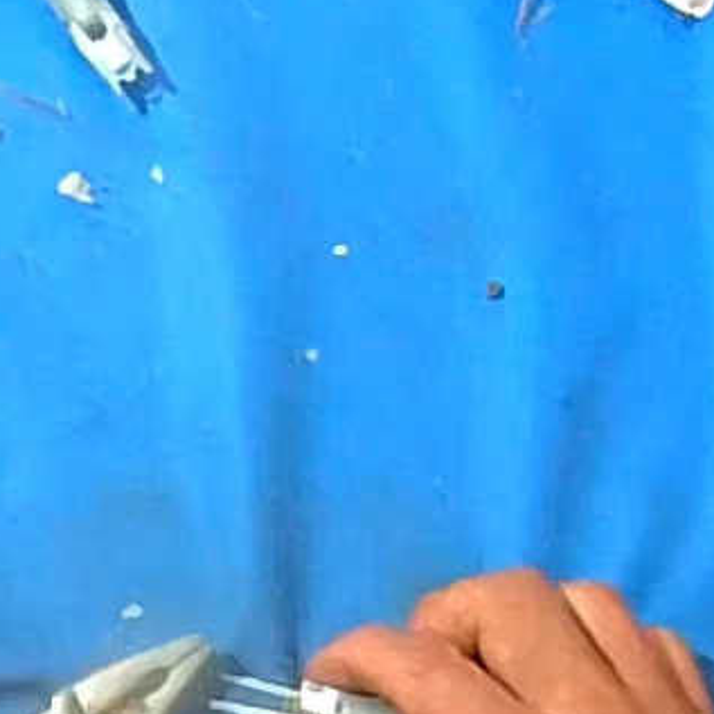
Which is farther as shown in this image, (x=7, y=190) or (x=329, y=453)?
(x=7, y=190)

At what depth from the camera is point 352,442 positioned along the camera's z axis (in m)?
0.40

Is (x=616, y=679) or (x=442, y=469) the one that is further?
(x=442, y=469)

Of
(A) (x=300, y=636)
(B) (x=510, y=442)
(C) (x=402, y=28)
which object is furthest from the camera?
(C) (x=402, y=28)

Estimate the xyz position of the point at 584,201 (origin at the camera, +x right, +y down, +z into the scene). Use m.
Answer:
(0.080, -0.055, 0.450)

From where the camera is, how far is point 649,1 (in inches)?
19.41

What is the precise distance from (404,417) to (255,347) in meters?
0.05

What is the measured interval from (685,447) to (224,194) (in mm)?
176

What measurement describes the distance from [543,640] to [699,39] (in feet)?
0.85

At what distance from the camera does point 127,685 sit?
34.8 cm

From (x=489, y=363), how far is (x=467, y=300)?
2.5 centimetres

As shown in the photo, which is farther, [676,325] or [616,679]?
[676,325]

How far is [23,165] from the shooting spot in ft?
1.49

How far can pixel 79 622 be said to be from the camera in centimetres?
36.9

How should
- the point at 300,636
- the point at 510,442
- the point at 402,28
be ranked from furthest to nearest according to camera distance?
the point at 402,28 → the point at 510,442 → the point at 300,636

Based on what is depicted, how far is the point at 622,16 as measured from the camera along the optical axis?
491mm

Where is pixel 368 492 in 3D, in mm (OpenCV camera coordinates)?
(3, 41, 392)

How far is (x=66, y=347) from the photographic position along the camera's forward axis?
1.366ft

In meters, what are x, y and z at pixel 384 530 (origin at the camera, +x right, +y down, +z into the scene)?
(0.008, 0.052, 0.386)

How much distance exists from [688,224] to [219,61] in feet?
0.59

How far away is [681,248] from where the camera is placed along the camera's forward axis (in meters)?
0.44

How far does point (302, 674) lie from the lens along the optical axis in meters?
0.35

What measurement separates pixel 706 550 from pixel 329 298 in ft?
0.47
